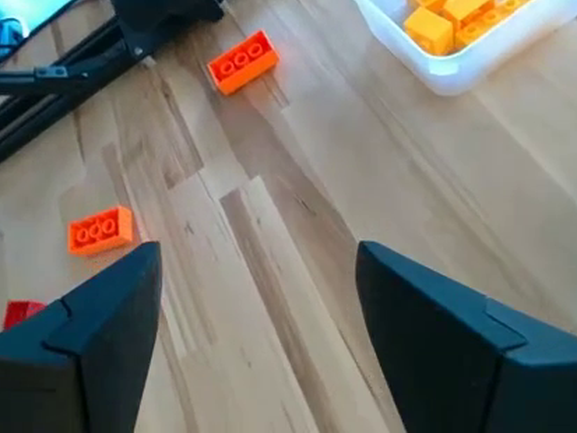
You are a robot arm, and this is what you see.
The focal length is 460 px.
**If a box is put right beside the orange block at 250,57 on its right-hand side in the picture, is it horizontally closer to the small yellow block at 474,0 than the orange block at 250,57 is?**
yes

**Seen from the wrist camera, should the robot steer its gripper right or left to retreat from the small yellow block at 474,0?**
left

